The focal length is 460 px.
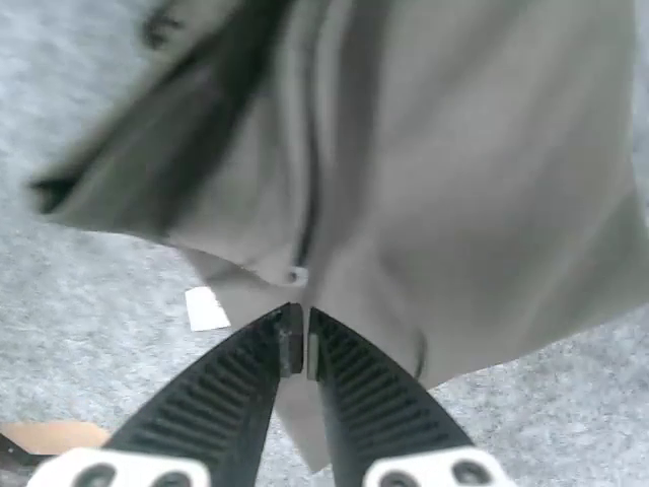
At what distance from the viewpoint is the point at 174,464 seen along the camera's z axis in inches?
2.85

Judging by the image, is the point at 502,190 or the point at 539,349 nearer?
the point at 502,190

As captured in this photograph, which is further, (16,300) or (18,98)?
(16,300)

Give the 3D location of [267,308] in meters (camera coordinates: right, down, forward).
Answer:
(-0.028, 0.027, 0.193)

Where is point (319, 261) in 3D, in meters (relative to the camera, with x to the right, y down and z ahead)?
(-0.005, 0.006, 0.170)

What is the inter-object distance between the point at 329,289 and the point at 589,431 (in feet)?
0.489

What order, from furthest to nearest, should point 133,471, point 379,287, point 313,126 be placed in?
point 379,287 > point 313,126 > point 133,471

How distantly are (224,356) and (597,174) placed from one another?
138 mm

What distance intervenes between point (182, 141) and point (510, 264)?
12.8cm

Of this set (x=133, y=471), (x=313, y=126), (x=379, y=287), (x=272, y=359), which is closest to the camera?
(x=133, y=471)

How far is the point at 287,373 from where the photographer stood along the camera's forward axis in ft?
0.402

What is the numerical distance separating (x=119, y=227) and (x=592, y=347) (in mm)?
193

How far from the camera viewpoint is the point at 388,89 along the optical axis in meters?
0.147

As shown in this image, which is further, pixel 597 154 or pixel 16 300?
pixel 16 300

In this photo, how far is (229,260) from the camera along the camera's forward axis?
0.179 meters

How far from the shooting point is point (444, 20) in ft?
0.450

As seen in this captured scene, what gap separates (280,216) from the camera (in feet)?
0.544

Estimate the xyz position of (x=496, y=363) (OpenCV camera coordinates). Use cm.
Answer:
(7.1, 5.3, 20.1)

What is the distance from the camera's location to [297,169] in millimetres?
159

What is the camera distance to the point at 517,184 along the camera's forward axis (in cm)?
16.2

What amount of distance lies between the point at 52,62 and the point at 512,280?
0.594ft

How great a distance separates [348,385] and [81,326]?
0.154m

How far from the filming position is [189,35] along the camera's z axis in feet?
0.448
